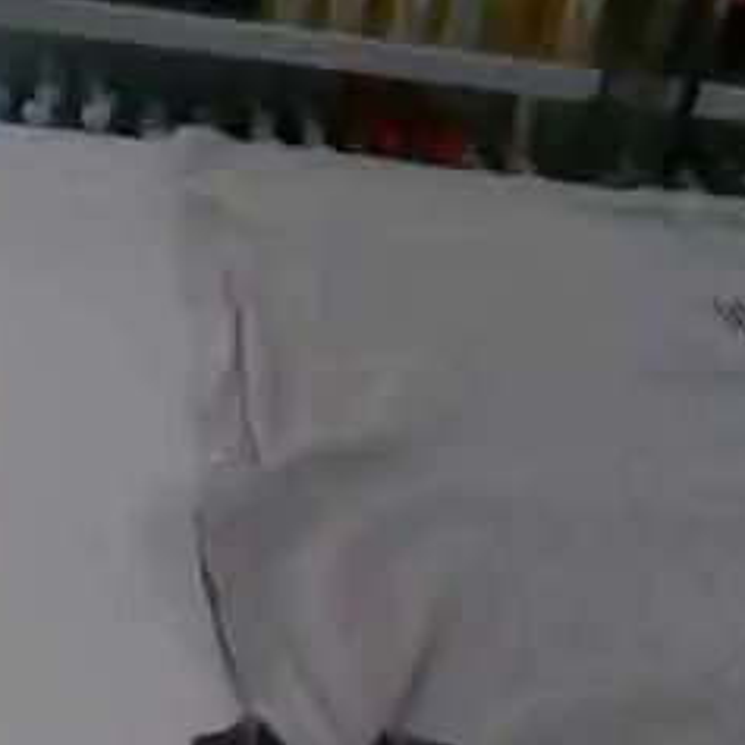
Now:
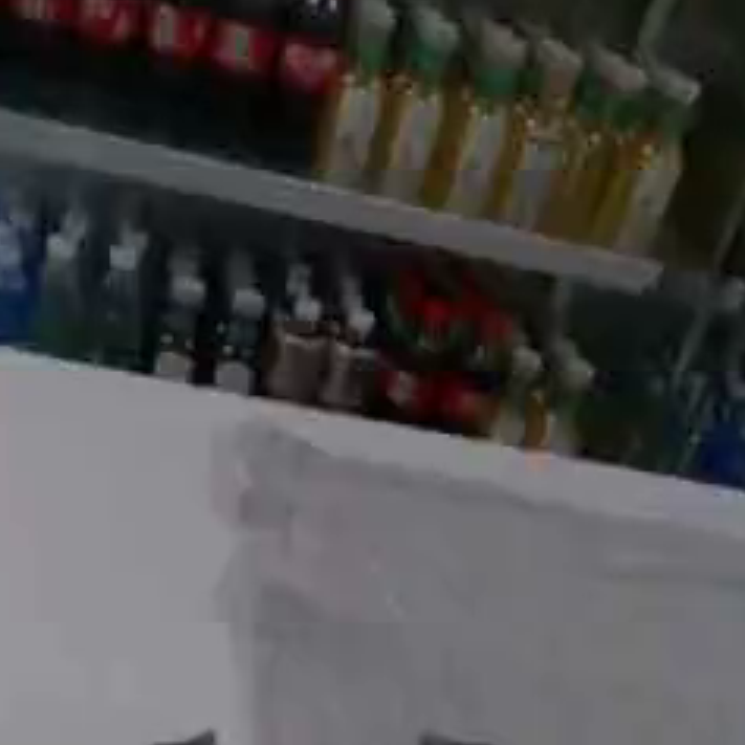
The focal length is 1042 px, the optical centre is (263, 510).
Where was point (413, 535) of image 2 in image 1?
[300, 223]
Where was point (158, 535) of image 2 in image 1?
[93, 225]
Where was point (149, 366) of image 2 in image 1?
hidden
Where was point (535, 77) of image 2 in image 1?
out of view
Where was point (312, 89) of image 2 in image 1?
out of view
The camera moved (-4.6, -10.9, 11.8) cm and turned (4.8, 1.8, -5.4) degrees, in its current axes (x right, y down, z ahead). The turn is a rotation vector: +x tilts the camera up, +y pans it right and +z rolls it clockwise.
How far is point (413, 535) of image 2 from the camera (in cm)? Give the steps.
In image 1: (300, 223)
Lens distortion: small
With the camera's turn undone = (300, 223) rotated by (-4.8, -1.8, 5.4) degrees = (289, 318)
Disparity in y = 318 - 535 = -217 px
Pixels from centre = 318 - 510 = -192 px
Depth = (focal length × move down - pixels from centre × move ahead) / disparity = (1042 × (-10.9) - (-192) × 11.8) / (-217) = (-11357.8 - (-2265.6)) / (-217) = -9092.2 / (-217) = 41.9 cm
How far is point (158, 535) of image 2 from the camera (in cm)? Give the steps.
In image 1: (93, 225)
Lens distortion: small
With the camera's turn undone = (93, 225) rotated by (-4.8, -1.8, 5.4) degrees = (86, 300)
Disparity in y = 300 - 535 = -235 px
Pixels from centre = 300 - 510 = -210 px
Depth = (focal length × move down - pixels from centre × move ahead) / disparity = (1042 × (-10.9) - (-210) × 11.8) / (-235) = (-11357.8 - (-2478)) / (-235) = -8879.8 / (-235) = 37.8 cm
